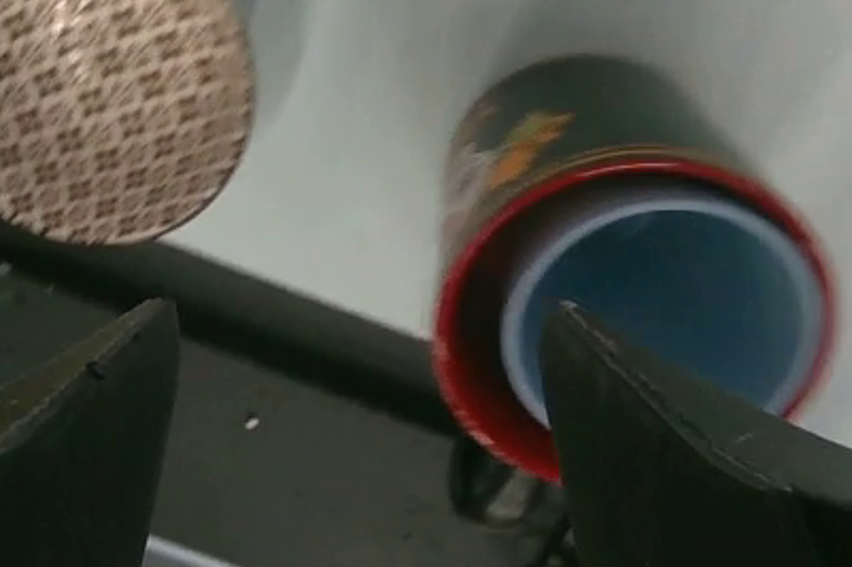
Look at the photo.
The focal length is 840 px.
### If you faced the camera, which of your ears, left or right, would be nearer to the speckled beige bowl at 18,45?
right

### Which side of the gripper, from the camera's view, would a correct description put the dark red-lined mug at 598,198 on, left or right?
right

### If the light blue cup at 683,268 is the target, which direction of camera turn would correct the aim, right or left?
right

